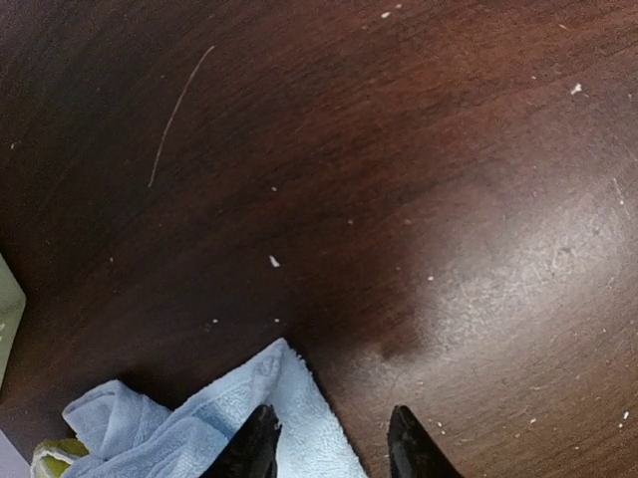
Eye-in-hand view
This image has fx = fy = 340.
Question: Camera distance of the point at (324, 345), in m?
Answer: Approximately 0.117m

Question: How far away from the viewer does the point at (206, 194) sit, in m?
Answer: Approximately 0.107m

Question: Checking: how far is the point at (134, 395) from my camera right now, in m?
Answer: Approximately 0.124m

Question: The point at (323, 370) nearer to the lens than the point at (458, 45)? Reply YES or NO.
Answer: NO

Question: Where along the depth axis is the point at (197, 49), counting from the camera, in m?
Answer: Approximately 0.095m

Question: distance from camera to the point at (220, 164), in m?
Answer: Approximately 0.105m

